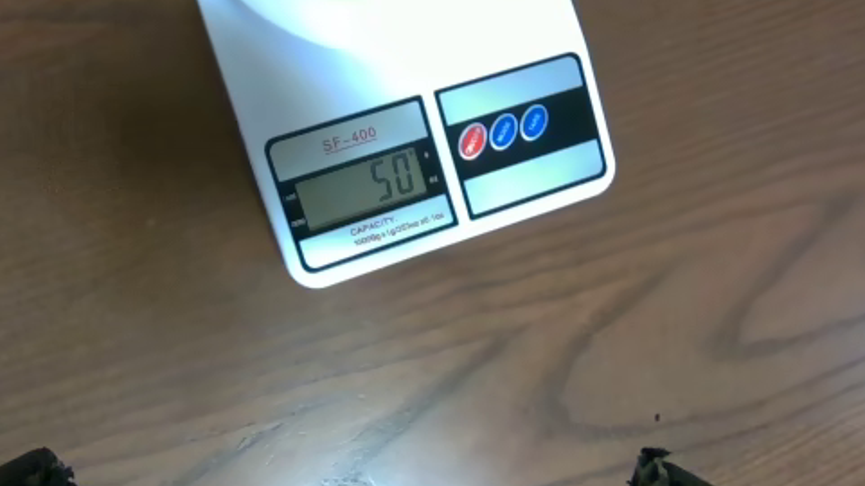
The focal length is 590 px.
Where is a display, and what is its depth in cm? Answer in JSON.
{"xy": [378, 184], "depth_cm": 23.8}
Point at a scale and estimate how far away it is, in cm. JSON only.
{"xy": [407, 69], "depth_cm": 23.7}
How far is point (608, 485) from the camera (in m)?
0.269
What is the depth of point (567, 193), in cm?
25.4
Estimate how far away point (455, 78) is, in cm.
24.0
